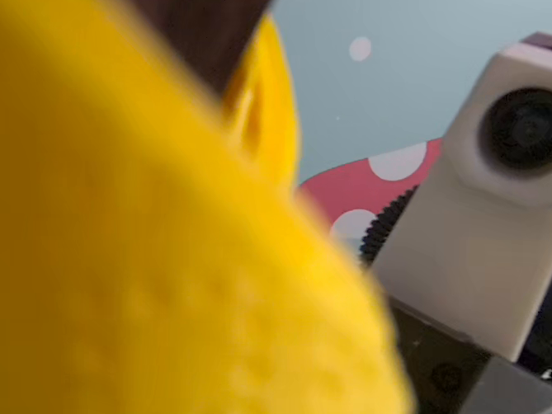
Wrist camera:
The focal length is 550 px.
> Give me the depth of pixel (317, 74).
23.7 inches.
> Q: distance between pixel (496, 130) and pixel (348, 168)?
Just about 18.5 inches.
> Where along the depth axis is pixel (508, 157), counting from the camera?
The camera is 6.5 inches from pixel (508, 157).
> Would pixel (354, 92) be farther from the viewpoint than pixel (526, 119)?
Yes.
